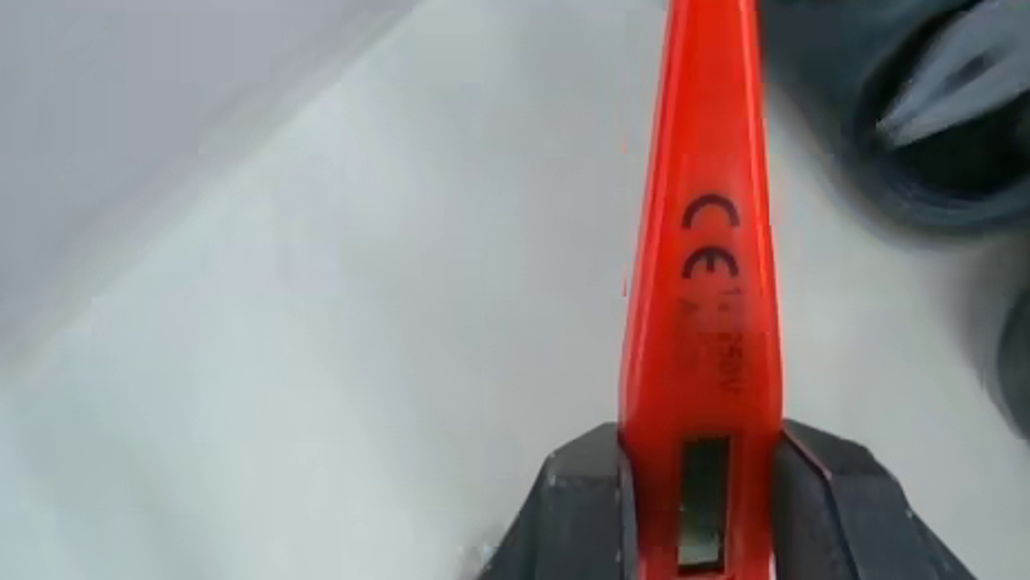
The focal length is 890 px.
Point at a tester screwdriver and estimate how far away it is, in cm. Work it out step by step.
Pixel: (698, 315)
Endpoints: (623, 356), (779, 356)
Apparent size = 779 − 623 = 156 px
Real size ≈ 1.6 cm
Depth = focal length × real size ÷ apparent size = 890 × 1.6 ÷ 156 = 9.1 cm
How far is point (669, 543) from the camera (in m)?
0.097
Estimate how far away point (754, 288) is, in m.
0.088
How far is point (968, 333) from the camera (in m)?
0.211
